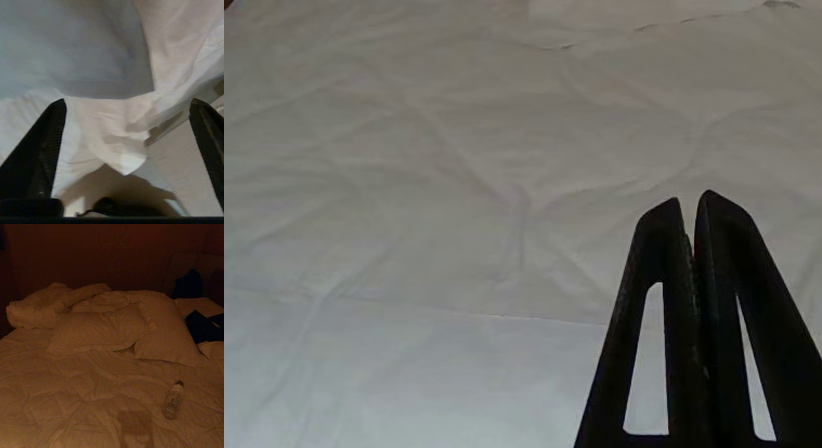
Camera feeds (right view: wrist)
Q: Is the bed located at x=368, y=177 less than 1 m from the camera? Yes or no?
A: Yes
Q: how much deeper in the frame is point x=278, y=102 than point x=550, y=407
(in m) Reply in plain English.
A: Estimated 0.347 m.
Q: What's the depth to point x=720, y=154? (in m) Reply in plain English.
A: Maybe 0.690 m.
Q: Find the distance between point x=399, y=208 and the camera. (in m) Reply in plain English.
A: About 0.684 m.
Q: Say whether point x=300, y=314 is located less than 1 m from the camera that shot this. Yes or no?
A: Yes
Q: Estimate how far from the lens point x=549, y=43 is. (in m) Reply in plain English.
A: Looks like 0.891 m.
